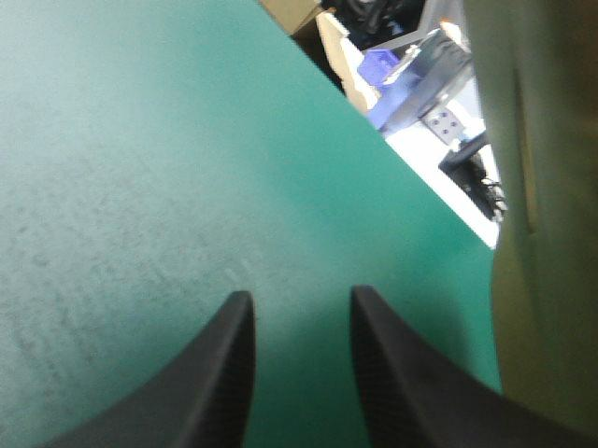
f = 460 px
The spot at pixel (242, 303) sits 107 mm from the camera.
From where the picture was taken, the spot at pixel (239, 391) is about 97 mm away.
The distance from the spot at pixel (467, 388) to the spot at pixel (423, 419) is 13 mm.
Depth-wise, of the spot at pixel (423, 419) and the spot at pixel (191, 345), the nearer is the spot at pixel (423, 419).
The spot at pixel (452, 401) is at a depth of 68 mm.
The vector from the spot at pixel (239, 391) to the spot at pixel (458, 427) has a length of 50 mm.
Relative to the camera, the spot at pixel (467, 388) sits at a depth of 72 mm.
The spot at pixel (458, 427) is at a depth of 61 mm.
